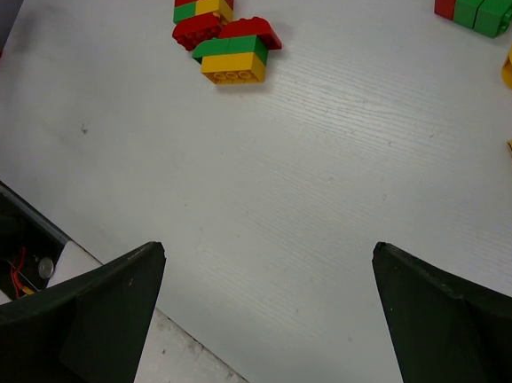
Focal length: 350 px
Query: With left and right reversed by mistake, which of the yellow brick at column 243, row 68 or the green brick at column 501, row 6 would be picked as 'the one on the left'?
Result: The green brick
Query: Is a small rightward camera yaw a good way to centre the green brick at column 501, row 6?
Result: Yes
